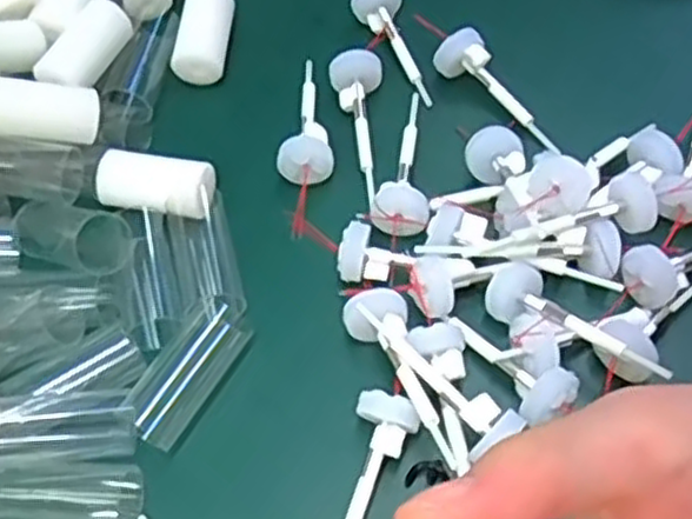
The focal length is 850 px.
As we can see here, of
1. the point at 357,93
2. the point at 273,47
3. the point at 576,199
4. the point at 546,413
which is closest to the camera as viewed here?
the point at 546,413

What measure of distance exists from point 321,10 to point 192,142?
0.086m

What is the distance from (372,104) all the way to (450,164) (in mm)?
43

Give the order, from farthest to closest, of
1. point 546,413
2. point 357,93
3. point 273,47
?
point 273,47, point 357,93, point 546,413

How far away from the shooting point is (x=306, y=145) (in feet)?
1.035

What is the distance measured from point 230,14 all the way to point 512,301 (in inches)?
7.12

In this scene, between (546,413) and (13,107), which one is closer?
(546,413)

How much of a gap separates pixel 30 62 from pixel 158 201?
79 millimetres

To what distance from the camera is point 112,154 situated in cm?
32.5

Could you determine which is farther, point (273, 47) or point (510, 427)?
point (273, 47)

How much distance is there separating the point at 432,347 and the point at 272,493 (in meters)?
0.068

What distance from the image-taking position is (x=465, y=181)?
31.8 centimetres

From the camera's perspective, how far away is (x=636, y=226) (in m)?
0.286

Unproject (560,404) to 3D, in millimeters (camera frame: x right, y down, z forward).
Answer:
(66, 44, 259)

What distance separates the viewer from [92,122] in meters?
0.318

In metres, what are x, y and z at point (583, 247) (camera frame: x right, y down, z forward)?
(0.080, -0.004, 0.286)

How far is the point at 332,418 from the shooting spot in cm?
27.9

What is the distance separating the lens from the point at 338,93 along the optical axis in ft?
1.127

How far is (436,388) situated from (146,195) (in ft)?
0.431

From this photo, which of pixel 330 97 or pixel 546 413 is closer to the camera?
pixel 546 413

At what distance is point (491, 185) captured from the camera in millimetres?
307

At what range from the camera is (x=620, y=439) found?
0.160 m

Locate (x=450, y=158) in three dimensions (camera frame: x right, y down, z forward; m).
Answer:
(0.040, -0.039, 0.328)
